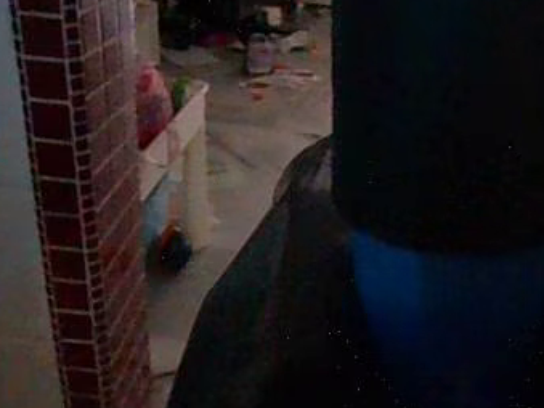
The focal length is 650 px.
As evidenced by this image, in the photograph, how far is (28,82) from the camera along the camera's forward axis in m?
0.745

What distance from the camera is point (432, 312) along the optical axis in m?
0.061

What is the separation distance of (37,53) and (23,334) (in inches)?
15.75

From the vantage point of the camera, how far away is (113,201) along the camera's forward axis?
0.887 m

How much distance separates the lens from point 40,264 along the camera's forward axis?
87.3 centimetres

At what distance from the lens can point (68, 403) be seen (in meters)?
0.979

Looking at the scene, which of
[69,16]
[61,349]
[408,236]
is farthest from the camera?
[61,349]

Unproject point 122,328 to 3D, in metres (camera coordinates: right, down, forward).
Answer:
(-0.203, 0.170, 0.975)

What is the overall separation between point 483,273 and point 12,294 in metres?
0.925

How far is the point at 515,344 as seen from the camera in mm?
64

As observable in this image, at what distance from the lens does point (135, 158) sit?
0.950m

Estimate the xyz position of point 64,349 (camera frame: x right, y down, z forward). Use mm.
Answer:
(-265, 186, 929)

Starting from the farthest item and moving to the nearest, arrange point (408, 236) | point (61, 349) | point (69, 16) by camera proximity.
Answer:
1. point (61, 349)
2. point (69, 16)
3. point (408, 236)

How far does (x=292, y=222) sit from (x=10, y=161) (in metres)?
0.797

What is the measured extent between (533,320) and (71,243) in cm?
82.4

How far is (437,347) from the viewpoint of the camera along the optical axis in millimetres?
63

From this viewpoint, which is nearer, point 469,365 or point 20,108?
point 469,365

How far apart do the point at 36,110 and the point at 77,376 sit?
1.253ft

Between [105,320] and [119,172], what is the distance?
0.191 meters

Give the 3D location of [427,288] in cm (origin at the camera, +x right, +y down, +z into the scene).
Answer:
(1.4, 0.8, 6.0)

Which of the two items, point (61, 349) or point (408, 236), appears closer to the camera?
point (408, 236)

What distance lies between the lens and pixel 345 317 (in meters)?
0.063
